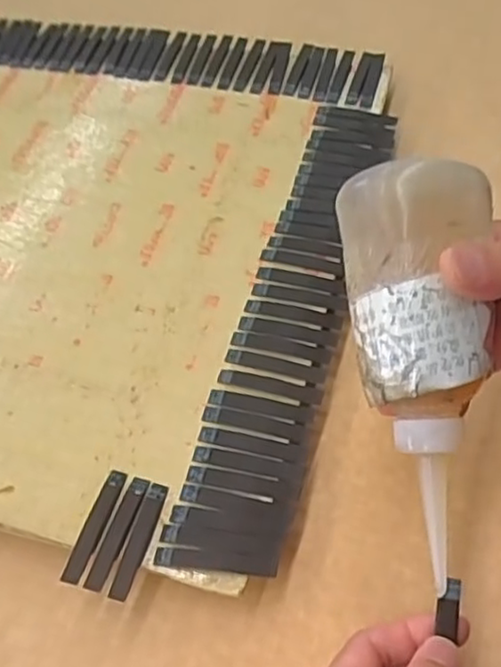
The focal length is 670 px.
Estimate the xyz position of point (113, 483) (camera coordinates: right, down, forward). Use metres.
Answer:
(-0.072, 0.079, 0.351)

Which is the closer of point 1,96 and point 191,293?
point 191,293

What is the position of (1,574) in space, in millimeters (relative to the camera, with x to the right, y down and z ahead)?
(-131, 127, 355)

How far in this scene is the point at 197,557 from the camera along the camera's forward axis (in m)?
0.33

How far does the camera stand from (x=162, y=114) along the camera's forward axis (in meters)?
0.51

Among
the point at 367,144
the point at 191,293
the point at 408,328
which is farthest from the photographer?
the point at 367,144

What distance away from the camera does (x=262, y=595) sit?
0.33 metres

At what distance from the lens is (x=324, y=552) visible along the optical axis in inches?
13.44

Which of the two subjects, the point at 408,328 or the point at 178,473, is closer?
the point at 408,328

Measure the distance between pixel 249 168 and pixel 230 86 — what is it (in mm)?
85

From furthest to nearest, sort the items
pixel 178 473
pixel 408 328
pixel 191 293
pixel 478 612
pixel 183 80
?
pixel 183 80
pixel 191 293
pixel 178 473
pixel 478 612
pixel 408 328

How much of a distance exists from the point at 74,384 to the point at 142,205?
0.14 metres

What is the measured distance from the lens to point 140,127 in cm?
50.7

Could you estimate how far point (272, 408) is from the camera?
1.203ft

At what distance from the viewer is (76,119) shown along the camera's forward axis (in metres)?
0.52

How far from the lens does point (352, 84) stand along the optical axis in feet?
1.67

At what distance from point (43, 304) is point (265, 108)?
0.22 m

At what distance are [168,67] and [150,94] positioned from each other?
28 mm

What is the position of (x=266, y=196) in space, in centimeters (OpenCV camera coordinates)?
(1.1, -9.3, 45.6)

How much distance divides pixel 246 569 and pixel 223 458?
2.36 inches

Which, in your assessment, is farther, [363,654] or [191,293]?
[191,293]

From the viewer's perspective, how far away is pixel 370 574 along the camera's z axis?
1.089 feet

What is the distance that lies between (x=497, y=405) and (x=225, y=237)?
19.9 centimetres
